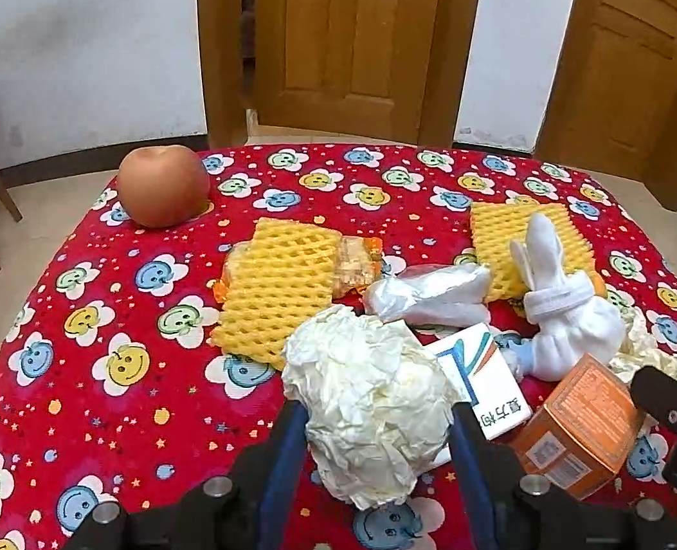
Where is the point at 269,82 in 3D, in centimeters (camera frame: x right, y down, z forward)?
(-33.8, -89.6, 166.6)

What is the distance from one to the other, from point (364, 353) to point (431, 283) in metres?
0.101

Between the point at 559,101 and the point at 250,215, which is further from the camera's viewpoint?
the point at 559,101

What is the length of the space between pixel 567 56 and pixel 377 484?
162.0 cm

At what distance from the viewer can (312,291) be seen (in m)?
0.207

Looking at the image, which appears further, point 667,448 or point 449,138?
point 449,138

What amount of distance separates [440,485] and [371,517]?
0.034 metres

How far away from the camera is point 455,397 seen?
11.2 centimetres

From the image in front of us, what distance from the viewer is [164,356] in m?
0.203

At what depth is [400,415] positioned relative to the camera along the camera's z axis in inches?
3.98

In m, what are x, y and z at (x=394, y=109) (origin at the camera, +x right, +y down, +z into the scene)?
(0.226, -0.719, 1.597)

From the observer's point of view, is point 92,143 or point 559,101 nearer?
point 559,101

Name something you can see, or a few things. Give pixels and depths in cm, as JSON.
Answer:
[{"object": "desk", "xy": [84, 412], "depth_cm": 17.3}, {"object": "crumpled paper wad", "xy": [367, 406], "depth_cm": 10.3}, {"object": "silvery wrapper", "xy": [424, 296], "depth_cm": 20.1}, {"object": "white carton", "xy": [482, 380], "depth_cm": 15.7}, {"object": "apple", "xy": [164, 187], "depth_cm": 27.2}]

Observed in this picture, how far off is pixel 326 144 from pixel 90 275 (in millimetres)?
262

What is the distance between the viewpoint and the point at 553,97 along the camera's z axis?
128.1cm

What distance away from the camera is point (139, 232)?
29.1 centimetres

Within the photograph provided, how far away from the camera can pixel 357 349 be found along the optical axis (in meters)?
0.115

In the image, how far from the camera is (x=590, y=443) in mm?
119
